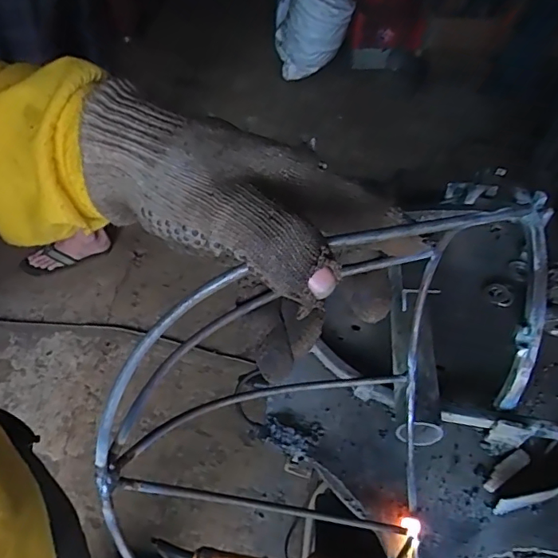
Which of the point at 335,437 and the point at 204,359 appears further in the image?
the point at 204,359

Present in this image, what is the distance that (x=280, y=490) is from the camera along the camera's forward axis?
1.166 metres

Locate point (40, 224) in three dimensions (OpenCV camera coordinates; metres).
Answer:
(-0.122, -0.028, 0.256)

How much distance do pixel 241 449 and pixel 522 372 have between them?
97.6 centimetres

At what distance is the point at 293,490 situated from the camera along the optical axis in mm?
1168

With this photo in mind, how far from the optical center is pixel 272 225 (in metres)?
0.184

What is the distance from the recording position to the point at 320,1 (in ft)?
7.375

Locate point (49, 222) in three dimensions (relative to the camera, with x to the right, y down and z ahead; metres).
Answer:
(-0.115, -0.029, 0.252)

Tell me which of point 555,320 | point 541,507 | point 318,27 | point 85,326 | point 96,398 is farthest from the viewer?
point 318,27

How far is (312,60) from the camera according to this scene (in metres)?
2.389

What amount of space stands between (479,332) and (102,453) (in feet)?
1.173

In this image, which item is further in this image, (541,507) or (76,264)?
(76,264)

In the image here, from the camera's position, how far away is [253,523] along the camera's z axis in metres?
1.129

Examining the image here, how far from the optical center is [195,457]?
122.0cm

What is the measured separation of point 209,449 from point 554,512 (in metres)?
0.981

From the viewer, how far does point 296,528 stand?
1.114 metres

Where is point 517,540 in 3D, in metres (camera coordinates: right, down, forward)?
(0.161, 0.177, 0.340)

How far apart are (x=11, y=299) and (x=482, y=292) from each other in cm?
144.4

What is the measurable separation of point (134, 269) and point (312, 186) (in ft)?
4.841

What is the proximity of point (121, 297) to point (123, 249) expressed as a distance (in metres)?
0.230

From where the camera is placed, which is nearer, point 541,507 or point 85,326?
point 541,507

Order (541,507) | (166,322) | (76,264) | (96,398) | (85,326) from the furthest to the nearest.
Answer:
(76,264) → (85,326) → (96,398) → (541,507) → (166,322)

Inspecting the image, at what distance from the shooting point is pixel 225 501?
1.000 feet
